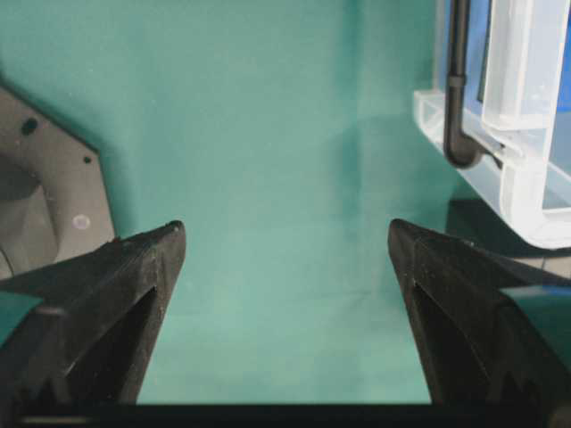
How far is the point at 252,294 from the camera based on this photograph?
0.446m

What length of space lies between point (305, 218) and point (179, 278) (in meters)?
0.107

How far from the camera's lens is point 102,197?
0.385 meters

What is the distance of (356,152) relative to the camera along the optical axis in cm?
40.2

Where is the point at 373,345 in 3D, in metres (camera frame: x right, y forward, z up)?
(0.082, 0.481, -0.115)

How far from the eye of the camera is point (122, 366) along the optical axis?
5.06 inches

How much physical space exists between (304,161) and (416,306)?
26.6 cm

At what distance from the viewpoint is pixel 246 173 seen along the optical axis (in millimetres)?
400

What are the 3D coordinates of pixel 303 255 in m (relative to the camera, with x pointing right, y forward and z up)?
(0.021, 0.435, -0.035)

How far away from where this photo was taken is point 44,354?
0.089 metres

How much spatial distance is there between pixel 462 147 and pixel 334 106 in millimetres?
112

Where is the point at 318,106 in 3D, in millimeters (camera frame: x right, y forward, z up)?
(29, 384, 70)

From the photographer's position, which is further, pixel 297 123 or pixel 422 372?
pixel 297 123

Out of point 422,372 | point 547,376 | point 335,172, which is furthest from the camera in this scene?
point 335,172

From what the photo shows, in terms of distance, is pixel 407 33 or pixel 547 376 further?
pixel 407 33

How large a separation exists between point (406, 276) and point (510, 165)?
13.6cm

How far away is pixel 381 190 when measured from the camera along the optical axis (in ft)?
1.369

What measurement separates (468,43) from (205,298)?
264 millimetres

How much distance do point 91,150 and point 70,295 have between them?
28.7cm

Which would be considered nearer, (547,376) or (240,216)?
(547,376)

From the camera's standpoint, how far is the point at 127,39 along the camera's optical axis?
1.162 ft

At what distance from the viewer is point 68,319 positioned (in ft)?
0.306

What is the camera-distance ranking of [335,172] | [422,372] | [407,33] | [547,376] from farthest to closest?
[335,172], [407,33], [422,372], [547,376]
